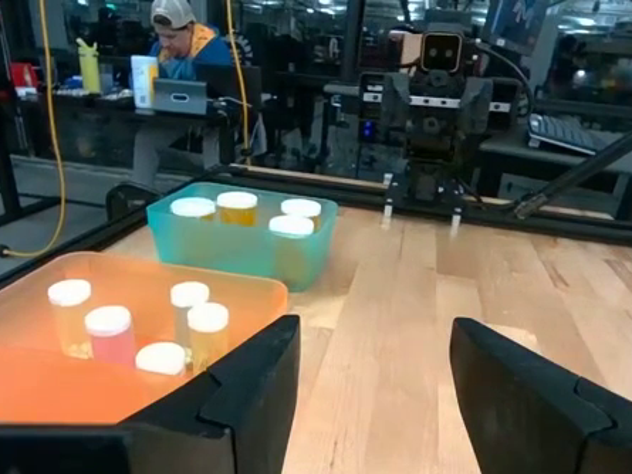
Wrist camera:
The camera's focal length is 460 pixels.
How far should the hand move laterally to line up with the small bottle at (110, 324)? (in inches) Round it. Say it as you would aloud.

Left by six inches.

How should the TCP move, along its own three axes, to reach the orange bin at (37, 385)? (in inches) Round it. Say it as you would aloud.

Left by seven inches / down by four inches / forward by five inches.

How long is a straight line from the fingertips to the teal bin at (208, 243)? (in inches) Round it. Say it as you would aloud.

Fifteen inches.

